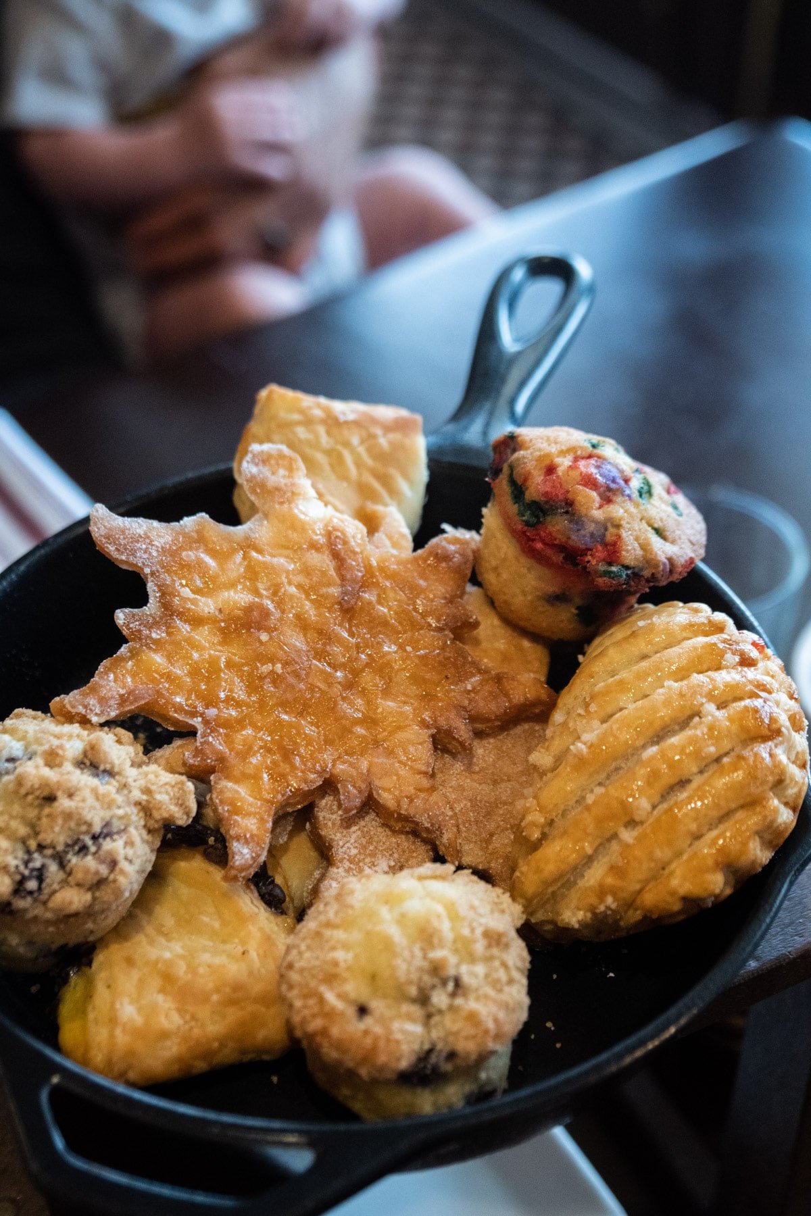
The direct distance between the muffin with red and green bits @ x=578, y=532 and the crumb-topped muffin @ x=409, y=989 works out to 15.0cm.
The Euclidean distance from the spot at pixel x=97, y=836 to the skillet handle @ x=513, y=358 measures 26.1cm.
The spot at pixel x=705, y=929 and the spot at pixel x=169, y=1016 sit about 15.8cm from each other.
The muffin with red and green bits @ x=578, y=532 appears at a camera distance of 52.1cm.
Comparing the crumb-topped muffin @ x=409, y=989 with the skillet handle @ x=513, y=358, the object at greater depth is the skillet handle.
